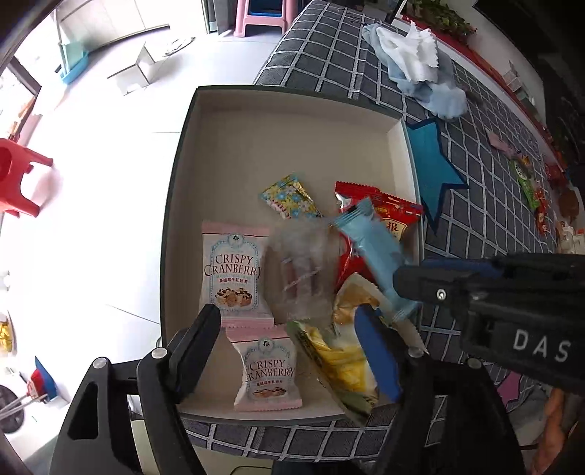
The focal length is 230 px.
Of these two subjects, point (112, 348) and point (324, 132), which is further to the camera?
point (112, 348)

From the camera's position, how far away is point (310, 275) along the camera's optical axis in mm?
175

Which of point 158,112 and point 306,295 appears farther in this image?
point 158,112

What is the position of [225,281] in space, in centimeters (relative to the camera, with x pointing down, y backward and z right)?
(2.5, -16.2, -4.7)

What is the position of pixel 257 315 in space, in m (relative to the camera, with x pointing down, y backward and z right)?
(0.051, -0.162, -0.023)

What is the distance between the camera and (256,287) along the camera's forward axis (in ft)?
0.538

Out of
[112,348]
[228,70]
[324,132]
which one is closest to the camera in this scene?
[324,132]

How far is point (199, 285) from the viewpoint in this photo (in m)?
0.177

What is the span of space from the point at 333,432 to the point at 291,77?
16.31 inches

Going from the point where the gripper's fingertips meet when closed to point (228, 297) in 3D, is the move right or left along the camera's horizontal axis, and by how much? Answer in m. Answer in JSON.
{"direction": "left", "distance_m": 0.044}

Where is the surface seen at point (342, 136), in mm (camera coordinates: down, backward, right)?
(-117, -211, 58)

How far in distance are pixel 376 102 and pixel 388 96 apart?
0.099 feet

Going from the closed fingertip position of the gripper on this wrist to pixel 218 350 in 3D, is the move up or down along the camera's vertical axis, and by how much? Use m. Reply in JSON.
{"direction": "down", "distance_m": 0.055}

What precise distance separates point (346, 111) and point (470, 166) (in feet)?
0.727

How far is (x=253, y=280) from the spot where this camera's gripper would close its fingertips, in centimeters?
4.3

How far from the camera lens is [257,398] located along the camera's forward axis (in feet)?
0.514

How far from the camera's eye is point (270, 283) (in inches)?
6.81

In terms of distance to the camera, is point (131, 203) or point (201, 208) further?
point (131, 203)

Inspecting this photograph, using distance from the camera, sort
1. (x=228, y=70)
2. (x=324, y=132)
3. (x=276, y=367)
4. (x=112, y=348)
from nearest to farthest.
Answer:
(x=276, y=367), (x=324, y=132), (x=112, y=348), (x=228, y=70)

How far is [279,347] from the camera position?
0.163 meters

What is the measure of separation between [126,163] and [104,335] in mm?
771

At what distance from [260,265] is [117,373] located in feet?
0.412

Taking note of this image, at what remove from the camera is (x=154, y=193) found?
0.766m

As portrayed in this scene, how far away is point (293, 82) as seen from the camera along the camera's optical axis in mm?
215

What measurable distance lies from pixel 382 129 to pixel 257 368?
0.272 meters

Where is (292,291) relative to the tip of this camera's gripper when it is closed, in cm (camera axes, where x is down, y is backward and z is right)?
(0.0, -4.3, 0.4)

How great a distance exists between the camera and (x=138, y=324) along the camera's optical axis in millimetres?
711
